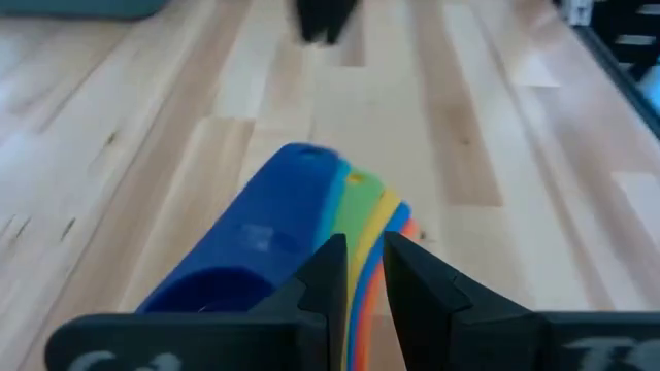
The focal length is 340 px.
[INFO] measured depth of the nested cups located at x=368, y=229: 14.1 cm.
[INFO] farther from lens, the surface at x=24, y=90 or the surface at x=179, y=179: The surface at x=24, y=90.
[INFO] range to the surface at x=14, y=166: 23.6 cm.
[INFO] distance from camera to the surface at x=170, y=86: 30.3 cm.
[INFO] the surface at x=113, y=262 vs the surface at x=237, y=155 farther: The surface at x=237, y=155.
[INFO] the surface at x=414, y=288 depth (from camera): 7.6 cm.
